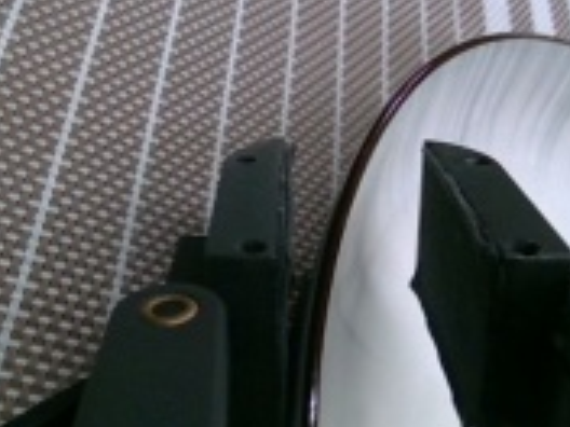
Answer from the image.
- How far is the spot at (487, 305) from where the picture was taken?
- Around 74 millimetres.
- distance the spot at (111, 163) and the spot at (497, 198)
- Around 58 millimetres.
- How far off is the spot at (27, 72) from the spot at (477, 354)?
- Around 76 millimetres.
